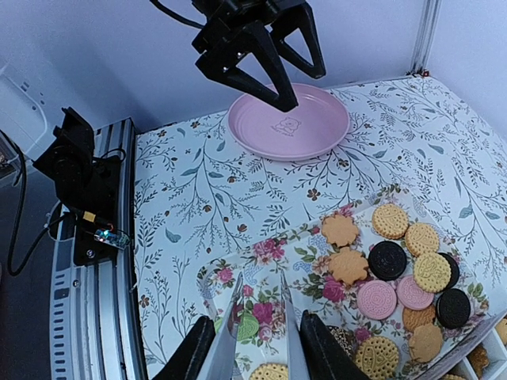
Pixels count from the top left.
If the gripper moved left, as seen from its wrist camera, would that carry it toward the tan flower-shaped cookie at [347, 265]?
no
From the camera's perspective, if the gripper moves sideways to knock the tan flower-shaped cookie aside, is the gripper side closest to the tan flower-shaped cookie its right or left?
right
